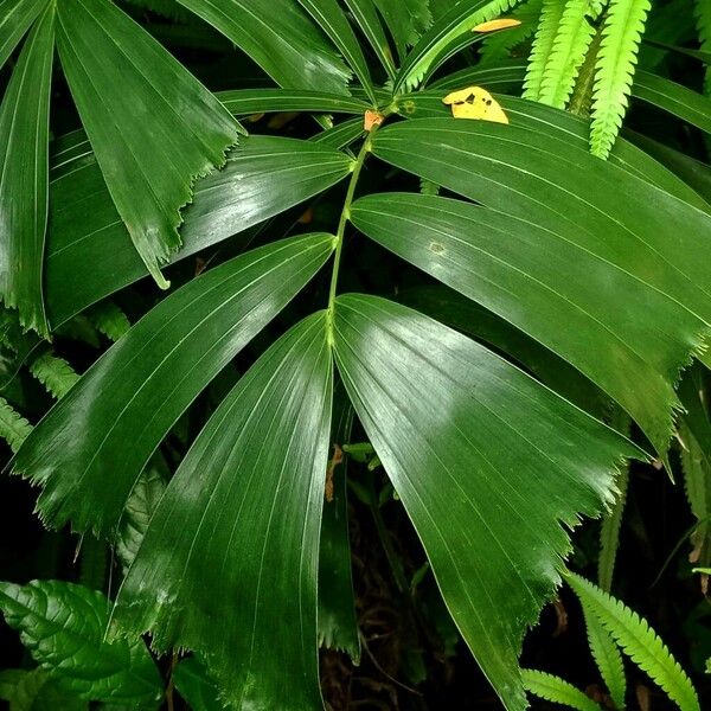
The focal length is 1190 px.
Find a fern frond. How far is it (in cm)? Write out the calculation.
Pixel: (614, 514)
Edges: (604, 590), (626, 412)
Size in pixels = √((626 - 604)² + (590 - 412)²) = 179 px
Physical size ≈ 13.0 cm
Distance = focal length × physical size / size in pixels = 1190 × 13.0 / 179 = 86.4 cm
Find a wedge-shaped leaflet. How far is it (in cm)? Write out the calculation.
Pixel: (157, 382)
Edges: (38, 510), (311, 235)
Size in pixels = √((311 - 38)² + (510 - 235)²) = 387 px
Physical size ≈ 22.4 cm
Distance = focal length × physical size / size in pixels = 1190 × 22.4 / 387 = 68.9 cm
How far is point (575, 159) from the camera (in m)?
0.706
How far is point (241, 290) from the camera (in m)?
0.699
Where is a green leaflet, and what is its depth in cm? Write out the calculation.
Pixel: (475, 468)
Edges: (386, 301), (521, 706)
Size in pixels = √((521 - 386)² + (706 - 301)²) = 427 px
Physical size ≈ 23.2 cm
Distance = focal length × physical size / size in pixels = 1190 × 23.2 / 427 = 64.7 cm
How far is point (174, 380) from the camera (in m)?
0.684
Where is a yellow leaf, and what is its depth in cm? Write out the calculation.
Pixel: (475, 104)
Edges: (446, 96), (507, 116)
Size in pixels = √((507 - 446)² + (116 - 96)²) = 64 px
Physical size ≈ 4.1 cm
Distance = focal length × physical size / size in pixels = 1190 × 4.1 / 64 = 76.2 cm
